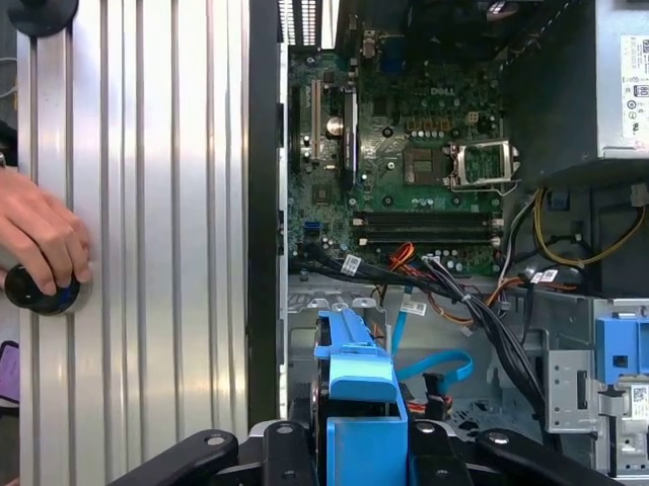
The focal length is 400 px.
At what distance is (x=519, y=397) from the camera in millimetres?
407

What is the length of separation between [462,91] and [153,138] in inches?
13.69

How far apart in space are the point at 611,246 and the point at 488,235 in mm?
116

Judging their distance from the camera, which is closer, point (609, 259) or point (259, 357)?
point (259, 357)

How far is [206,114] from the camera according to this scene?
45.3 cm

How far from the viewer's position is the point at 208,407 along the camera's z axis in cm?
44.7

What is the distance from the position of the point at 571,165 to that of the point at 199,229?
367 millimetres

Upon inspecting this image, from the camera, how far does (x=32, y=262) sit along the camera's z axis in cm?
37.7

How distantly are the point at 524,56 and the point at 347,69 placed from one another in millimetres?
182

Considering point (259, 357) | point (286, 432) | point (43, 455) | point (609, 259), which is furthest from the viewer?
point (43, 455)

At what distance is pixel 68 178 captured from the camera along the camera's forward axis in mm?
448

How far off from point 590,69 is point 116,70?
1.533ft

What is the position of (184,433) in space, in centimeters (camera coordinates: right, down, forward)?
(-15.4, 20.8, 44.6)

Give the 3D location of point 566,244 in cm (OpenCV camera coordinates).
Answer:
(27.4, -0.3, 44.8)

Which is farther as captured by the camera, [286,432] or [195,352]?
[195,352]

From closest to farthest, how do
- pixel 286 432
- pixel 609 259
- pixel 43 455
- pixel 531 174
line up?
1. pixel 286 432
2. pixel 531 174
3. pixel 609 259
4. pixel 43 455

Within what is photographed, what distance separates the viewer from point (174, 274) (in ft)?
1.48

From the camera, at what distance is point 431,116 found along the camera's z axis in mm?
439

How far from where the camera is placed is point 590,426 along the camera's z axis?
291 mm

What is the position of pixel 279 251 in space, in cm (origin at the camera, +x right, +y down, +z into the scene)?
(-3.0, 0.3, 28.1)

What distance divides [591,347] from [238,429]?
356mm

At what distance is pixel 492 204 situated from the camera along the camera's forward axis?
0.44 metres

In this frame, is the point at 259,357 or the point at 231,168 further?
the point at 231,168
